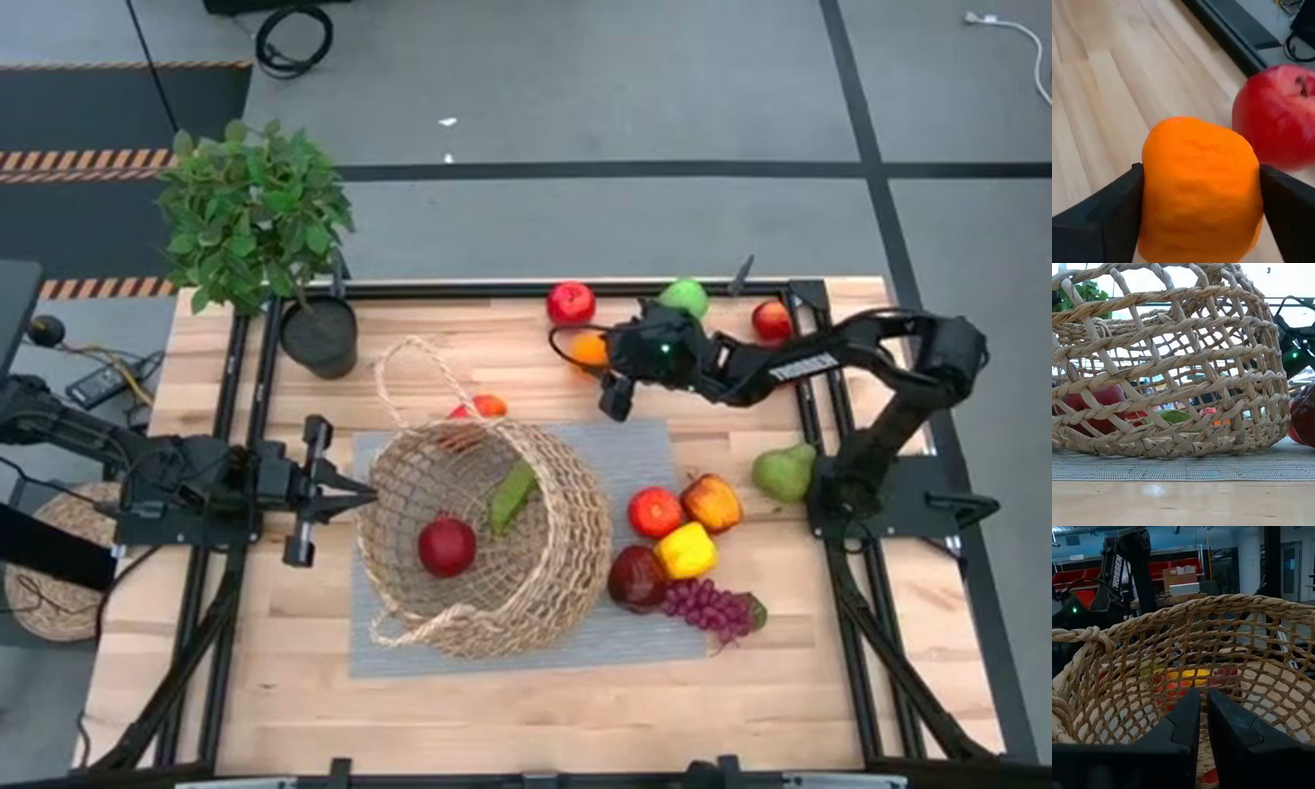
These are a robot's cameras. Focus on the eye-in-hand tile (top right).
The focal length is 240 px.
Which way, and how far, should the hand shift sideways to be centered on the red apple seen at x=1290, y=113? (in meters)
Approximately 0.058 m to the right.
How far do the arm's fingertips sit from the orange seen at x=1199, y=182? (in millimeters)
Roughly 21 mm.
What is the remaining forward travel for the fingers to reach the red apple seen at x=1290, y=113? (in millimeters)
About 49 mm along the axis.
